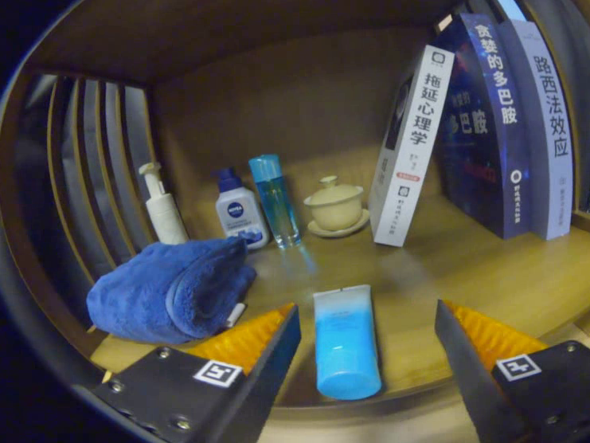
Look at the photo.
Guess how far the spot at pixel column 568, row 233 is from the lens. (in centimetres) 14.9
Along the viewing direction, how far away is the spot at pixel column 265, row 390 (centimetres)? 8.2
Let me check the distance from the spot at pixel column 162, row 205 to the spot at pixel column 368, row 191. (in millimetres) 315
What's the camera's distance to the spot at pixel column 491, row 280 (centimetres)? 15.5
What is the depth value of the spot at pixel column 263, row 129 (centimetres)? 39.1
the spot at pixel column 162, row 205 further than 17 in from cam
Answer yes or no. No
